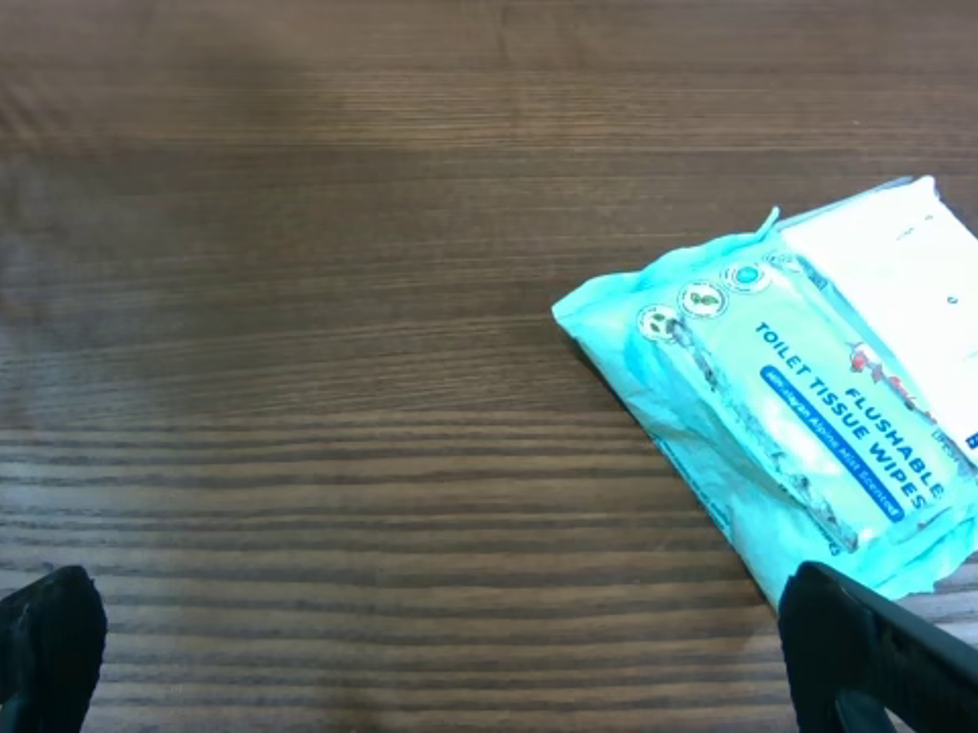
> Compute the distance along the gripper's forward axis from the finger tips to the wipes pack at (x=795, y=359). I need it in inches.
3.9 in
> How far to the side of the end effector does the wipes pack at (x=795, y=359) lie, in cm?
10.0 cm to the right
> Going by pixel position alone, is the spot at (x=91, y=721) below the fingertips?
yes
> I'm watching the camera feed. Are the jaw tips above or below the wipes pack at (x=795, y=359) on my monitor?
below
